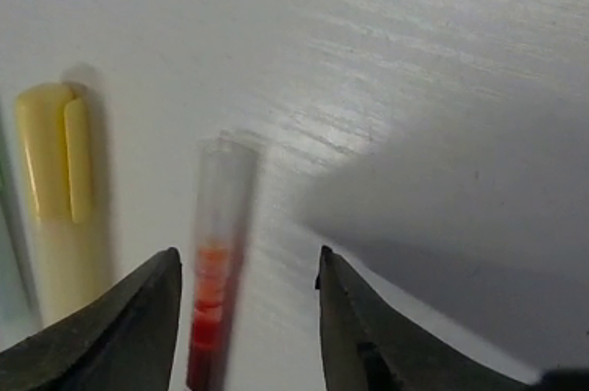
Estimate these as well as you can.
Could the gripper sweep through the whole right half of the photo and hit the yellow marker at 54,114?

no

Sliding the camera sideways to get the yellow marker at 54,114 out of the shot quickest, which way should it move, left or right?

right

